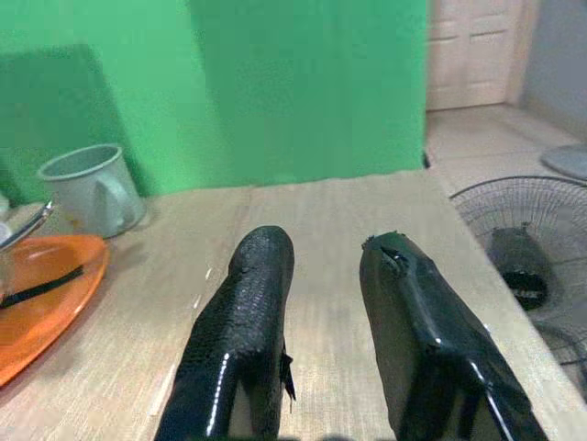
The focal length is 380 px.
Prompt: How far off is the pale green mug at (x=93, y=188) from whoever took this picture?
1) 383 millimetres
2) 701 millimetres
Response: 1) 383 millimetres

Prompt: How wide must the gripper open to fit around the pale green mug at (x=93, y=188)?
1) 37 millimetres
2) 77 millimetres
Response: 2) 77 millimetres

Prompt: How much is the distance from the orange tray at (x=47, y=296) to the pale green mug at (x=93, y=188)?
1) 243 millimetres
2) 117 millimetres
Response: 2) 117 millimetres

Prompt: What's the z-distance of the orange tray at (x=47, y=296) from the camera?
1) 477 millimetres
2) 317 millimetres
Response: 2) 317 millimetres

